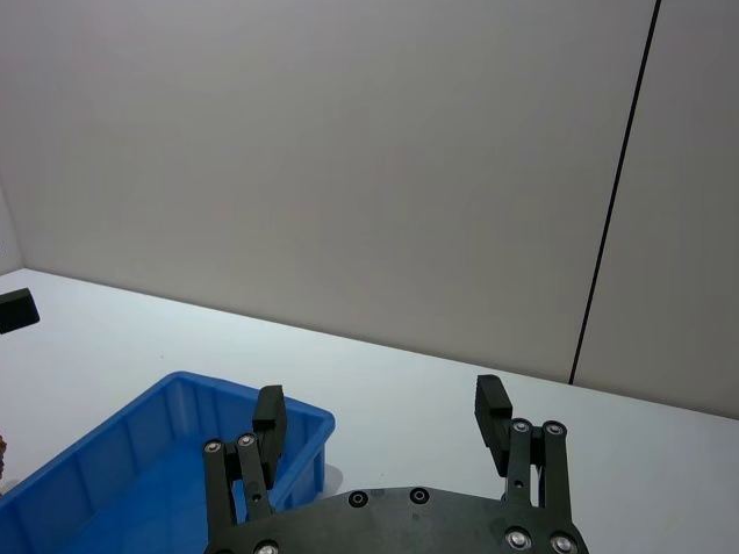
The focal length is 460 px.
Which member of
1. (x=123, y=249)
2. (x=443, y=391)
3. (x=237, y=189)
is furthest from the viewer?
(x=123, y=249)

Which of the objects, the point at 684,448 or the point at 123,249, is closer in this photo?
the point at 684,448

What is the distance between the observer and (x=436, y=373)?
1.882 feet

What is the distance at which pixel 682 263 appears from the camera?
0.468 metres

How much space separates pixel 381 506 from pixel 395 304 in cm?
51.0

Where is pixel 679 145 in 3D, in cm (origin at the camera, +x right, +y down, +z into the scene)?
(29.5, -12.5, 43.4)

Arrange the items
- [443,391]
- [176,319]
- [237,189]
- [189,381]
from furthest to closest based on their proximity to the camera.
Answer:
[176,319]
[237,189]
[443,391]
[189,381]

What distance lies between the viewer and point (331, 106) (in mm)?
546

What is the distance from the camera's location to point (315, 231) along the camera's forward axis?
616 mm

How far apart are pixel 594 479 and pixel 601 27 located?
0.424 metres

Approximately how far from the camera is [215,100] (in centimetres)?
59.9

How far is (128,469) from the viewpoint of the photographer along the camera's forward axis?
0.399 m

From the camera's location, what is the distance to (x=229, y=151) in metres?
0.619

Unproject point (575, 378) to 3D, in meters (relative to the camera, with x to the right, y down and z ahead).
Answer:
(0.251, 0.123, 0.555)

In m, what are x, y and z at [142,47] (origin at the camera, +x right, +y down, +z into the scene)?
(-0.304, -0.309, 0.607)

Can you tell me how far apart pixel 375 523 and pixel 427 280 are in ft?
1.611

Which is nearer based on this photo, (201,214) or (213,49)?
(213,49)

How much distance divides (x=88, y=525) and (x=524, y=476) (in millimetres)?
388

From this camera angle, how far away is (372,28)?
0.499m

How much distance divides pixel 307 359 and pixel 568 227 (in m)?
0.354

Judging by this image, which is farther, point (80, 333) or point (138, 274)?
point (138, 274)

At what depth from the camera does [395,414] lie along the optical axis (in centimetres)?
50.6

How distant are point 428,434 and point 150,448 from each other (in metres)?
0.270
